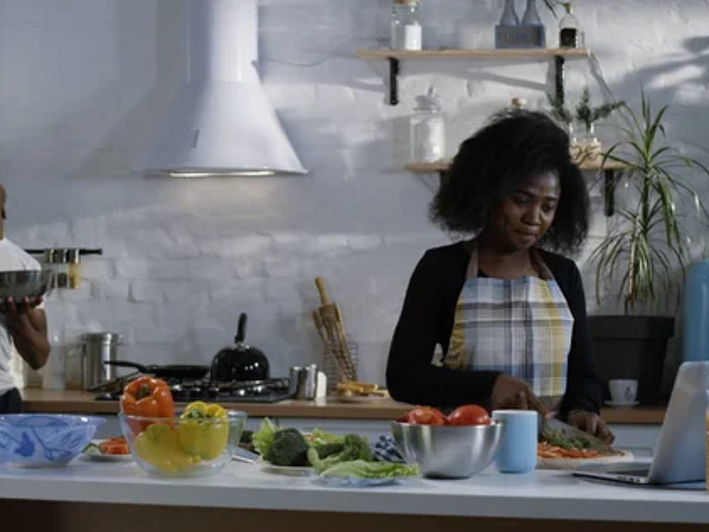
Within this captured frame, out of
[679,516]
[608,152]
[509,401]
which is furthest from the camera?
[608,152]

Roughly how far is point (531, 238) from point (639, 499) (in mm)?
1032

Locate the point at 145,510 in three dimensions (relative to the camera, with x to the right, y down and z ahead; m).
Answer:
(-0.40, 0.47, 2.75)

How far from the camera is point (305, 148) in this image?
5.42 meters

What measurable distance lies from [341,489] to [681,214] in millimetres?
3001

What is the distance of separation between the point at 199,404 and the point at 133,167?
267 centimetres

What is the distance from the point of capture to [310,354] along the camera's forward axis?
5.41m

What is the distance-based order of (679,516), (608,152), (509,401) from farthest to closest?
1. (608,152)
2. (509,401)
3. (679,516)

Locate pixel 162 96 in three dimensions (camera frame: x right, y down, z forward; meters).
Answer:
(-0.74, -0.65, 5.52)

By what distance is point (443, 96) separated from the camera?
17.5ft

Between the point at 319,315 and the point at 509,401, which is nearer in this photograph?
the point at 509,401

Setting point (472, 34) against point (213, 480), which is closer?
point (213, 480)

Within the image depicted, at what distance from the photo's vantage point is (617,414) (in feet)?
15.1

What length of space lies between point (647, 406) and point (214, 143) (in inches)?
68.6

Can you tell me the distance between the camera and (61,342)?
18.3 ft

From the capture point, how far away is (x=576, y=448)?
2906mm

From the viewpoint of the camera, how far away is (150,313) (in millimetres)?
5536

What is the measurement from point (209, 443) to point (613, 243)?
2.89 m

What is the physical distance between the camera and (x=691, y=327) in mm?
4733

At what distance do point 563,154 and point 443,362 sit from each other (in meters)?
0.57

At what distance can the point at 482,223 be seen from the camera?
11.2 ft

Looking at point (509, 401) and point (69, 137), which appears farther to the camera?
point (69, 137)

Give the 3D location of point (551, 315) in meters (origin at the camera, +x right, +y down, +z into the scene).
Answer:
(0.46, 0.12, 3.41)
